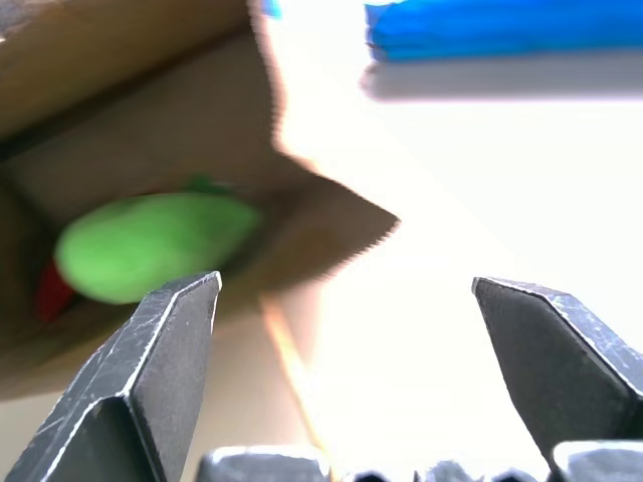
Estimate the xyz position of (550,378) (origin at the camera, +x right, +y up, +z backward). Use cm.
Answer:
(4.4, -2.6, -7.3)

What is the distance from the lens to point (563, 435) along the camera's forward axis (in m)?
0.070

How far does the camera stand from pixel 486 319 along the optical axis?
10.0cm

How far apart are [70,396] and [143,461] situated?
15 mm

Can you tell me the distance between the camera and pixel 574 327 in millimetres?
68

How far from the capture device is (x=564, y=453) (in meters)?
0.052

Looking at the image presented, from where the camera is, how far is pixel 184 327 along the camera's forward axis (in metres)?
0.075

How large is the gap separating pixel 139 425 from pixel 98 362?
12 mm

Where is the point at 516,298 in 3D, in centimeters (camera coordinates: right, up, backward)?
(4.3, -1.2, -8.5)

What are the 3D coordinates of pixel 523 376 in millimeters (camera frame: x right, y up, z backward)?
(43, -28, -82)

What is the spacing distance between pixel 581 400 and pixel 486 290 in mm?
36

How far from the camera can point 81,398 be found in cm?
5.6

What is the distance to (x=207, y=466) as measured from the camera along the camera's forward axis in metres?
0.053

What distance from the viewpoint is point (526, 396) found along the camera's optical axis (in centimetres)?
8.2

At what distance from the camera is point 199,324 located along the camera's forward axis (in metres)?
0.085

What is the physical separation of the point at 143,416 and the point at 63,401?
0.011m

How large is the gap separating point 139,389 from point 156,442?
0.43 inches

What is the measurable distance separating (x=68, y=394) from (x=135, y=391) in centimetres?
1.0
